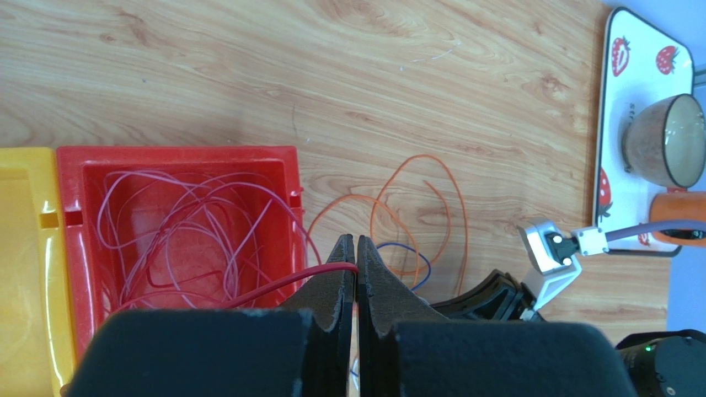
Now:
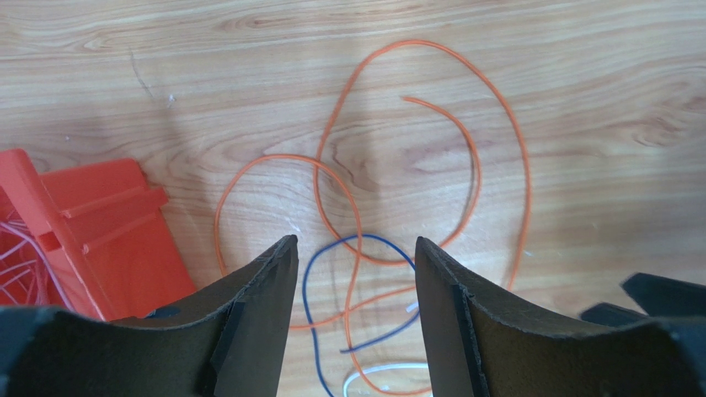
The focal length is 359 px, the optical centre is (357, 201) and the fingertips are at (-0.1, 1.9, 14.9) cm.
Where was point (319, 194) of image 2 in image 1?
[372, 222]
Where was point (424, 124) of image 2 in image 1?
[429, 197]
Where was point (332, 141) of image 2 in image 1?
[386, 193]
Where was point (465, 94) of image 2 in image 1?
[447, 188]
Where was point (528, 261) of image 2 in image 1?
[465, 284]
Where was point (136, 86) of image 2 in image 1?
[289, 126]
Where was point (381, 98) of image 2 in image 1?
[414, 178]
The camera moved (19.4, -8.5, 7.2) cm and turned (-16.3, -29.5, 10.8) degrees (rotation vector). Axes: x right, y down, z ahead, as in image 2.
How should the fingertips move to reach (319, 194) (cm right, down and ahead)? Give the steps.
Match in image 1: (372, 222)
Lens distortion: small
Without the rotation = (372, 222) rotated by (16.3, 29.5, -10.8) degrees = (578, 86)
Disparity in x = 578 - 319 = 259 px
Pixels from centre = 578 - 357 = 221 px
Depth = (focal length × move right - pixels from centre × move ahead) / disparity = (359 × 19.4 - 221 × 7.2) / 259 = (6964.6 - 1591.2) / 259 = 5373.4 / 259 = 20.7 cm
Right of the camera = (x - centre x) × depth / focal length = (319 - 357) × 20.7 / 359 = -2.2 cm
Down from the camera = (y - centre y) × depth / focal length = (194 - 201) × 20.7 / 359 = -0.4 cm
From the fingertips = (right, down, depth) - fingertips = (-2.2, -0.4, 20.7) - (-0.1, 1.9, 14.9) = (-2.1, -2.3, 5.8) cm
Between the fingers? no
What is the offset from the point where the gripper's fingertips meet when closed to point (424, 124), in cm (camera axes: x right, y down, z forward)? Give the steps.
Match in image 1: (429, 197)
Lens distortion: small
Without the rotation = (429, 197) rotated by (16.3, 29.5, -10.8) degrees = (665, 31)
Disparity in x = 665 - 424 = 241 px
Pixels from centre = 665 - 357 = 308 px
Depth = (focal length × move right - pixels from centre × move ahead) / disparity = (359 × 19.4 - 308 × 7.2) / 241 = (6964.6 - 2217.6) / 241 = 4747 / 241 = 19.7 cm
Right of the camera = (x - centre x) × depth / focal length = (424 - 357) × 19.7 / 359 = 3.7 cm
Down from the camera = (y - centre y) × depth / focal length = (124 - 201) × 19.7 / 359 = -4.2 cm
From the fingertips = (right, down, depth) - fingertips = (3.7, -4.2, 19.7) - (-0.1, 1.9, 14.9) = (3.8, -6.1, 4.8) cm
Between the fingers? no
